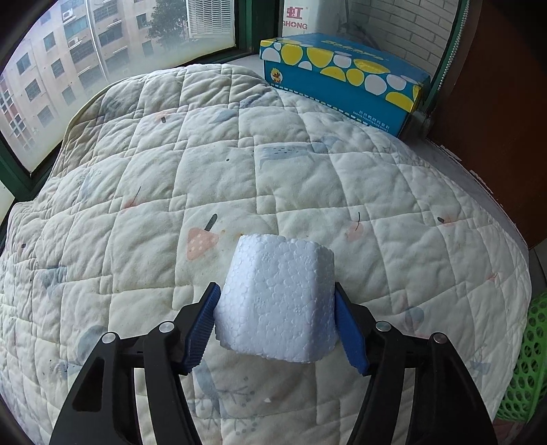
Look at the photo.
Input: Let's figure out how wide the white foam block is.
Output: The white foam block has a width of 6.1 cm.
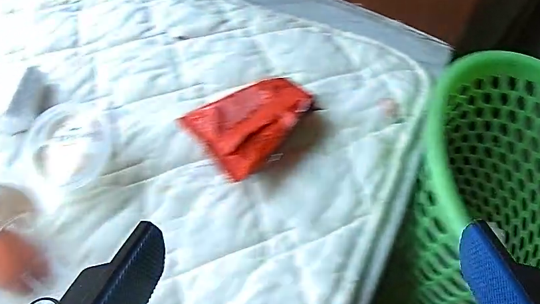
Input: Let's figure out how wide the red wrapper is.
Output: The red wrapper has a width of 8.4 cm.
